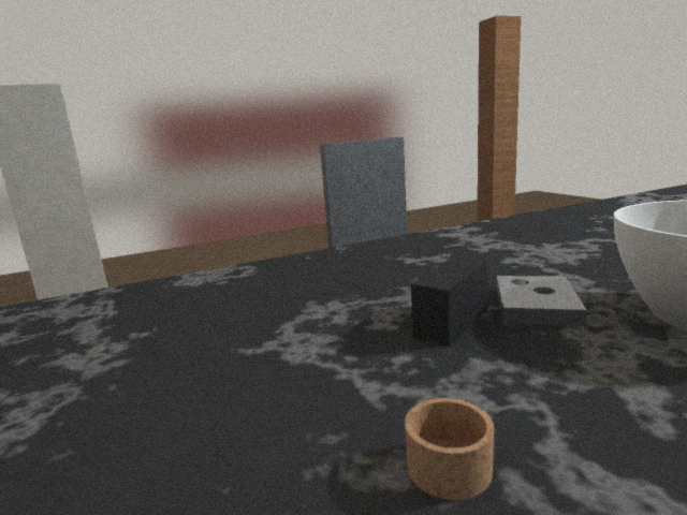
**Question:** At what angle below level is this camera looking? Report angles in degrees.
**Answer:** ~16 deg.

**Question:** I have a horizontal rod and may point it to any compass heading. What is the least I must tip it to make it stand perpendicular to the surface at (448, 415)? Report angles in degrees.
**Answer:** ~1 deg.

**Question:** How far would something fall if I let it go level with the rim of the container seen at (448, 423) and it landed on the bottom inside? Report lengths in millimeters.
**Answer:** ~24 millimeters.

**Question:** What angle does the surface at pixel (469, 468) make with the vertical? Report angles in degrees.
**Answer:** ~1 deg.

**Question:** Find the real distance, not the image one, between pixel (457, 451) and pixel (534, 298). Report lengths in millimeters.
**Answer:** ~233 millimeters.

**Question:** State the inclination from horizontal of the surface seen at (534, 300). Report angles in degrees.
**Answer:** ~0 deg.

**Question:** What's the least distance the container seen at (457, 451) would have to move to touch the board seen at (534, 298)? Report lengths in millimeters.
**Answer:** ~166 millimeters.

